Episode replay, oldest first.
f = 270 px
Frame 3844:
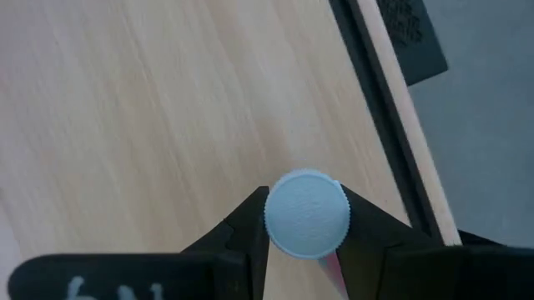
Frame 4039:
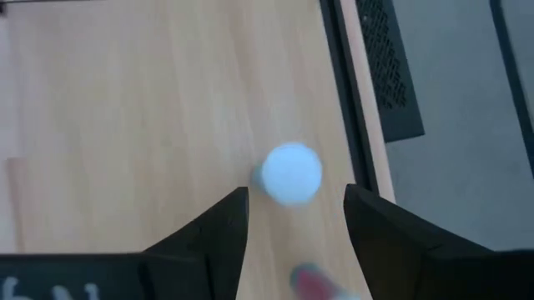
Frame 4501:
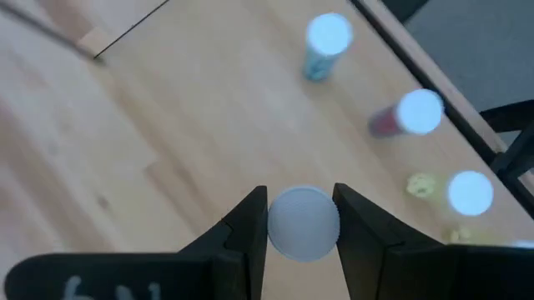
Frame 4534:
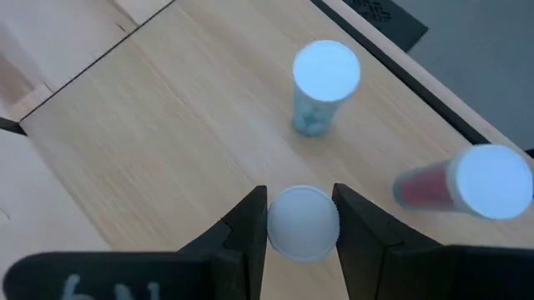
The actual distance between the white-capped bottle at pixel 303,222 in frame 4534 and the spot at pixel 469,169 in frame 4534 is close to 6cm.
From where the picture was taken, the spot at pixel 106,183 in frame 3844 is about 14cm away.
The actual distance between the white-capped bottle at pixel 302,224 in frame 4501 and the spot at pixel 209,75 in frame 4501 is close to 17cm.
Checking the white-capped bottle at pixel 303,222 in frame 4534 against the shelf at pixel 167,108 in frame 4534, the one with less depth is the white-capped bottle.
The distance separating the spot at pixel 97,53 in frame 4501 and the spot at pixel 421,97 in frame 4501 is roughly 30cm.
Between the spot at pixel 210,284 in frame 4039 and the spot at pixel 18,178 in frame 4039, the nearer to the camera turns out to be the spot at pixel 210,284 in frame 4039.
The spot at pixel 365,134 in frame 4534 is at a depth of 15cm.
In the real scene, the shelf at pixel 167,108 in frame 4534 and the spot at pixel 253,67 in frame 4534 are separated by 5cm, point to point.
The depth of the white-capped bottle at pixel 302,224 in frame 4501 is 9cm.
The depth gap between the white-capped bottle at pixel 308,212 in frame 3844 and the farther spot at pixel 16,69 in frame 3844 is 5cm.
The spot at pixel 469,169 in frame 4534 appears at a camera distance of 9cm.
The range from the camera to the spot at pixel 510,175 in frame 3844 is 113cm.
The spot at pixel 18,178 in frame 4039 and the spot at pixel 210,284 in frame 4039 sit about 16cm from each other.
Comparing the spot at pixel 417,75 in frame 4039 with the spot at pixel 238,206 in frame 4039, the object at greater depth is the spot at pixel 417,75 in frame 4039.
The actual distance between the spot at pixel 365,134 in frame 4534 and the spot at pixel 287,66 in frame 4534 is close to 6cm.
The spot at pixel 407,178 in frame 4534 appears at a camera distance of 13cm.
